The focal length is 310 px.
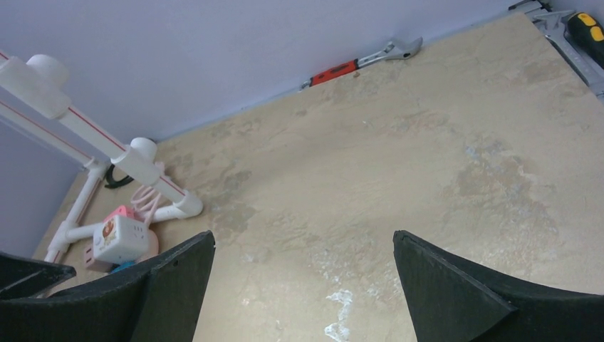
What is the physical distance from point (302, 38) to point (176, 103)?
0.334 m

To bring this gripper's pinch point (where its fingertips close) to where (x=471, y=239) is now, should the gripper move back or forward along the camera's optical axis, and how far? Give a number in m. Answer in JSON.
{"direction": "forward", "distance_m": 0.198}

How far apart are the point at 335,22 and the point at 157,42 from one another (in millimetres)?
347

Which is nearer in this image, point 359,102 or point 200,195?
point 359,102

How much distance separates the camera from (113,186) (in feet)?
2.385

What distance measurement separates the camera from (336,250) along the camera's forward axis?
1.337ft

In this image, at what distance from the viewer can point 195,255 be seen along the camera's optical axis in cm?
12.0

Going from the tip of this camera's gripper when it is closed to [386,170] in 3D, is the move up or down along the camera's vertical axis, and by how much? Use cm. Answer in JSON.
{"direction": "up", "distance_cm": 3.3}

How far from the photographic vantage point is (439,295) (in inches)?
3.76

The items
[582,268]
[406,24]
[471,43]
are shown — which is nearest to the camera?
[582,268]

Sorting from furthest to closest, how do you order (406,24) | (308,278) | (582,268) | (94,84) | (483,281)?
(94,84)
(406,24)
(308,278)
(582,268)
(483,281)

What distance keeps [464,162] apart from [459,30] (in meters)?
0.299

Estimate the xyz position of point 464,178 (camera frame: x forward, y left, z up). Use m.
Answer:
(0.389, -0.198, -0.004)

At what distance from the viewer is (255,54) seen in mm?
616

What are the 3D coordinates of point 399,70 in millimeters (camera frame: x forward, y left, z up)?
(545, -163, 186)

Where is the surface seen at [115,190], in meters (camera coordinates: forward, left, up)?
(0.724, 0.455, -0.036)

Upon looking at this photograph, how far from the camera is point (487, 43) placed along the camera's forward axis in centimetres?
49.4

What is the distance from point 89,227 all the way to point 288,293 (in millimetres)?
488

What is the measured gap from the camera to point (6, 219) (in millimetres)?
708

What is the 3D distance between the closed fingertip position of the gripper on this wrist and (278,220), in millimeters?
331

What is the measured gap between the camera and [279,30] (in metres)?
0.577

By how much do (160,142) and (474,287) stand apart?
847 millimetres

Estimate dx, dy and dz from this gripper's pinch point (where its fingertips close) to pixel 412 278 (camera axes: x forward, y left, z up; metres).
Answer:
(-0.029, -0.042, -0.014)

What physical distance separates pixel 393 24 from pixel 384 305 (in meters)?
0.483

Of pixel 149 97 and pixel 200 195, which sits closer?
pixel 200 195

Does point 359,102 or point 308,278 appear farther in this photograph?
point 359,102

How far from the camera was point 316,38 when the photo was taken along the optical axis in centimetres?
58.8
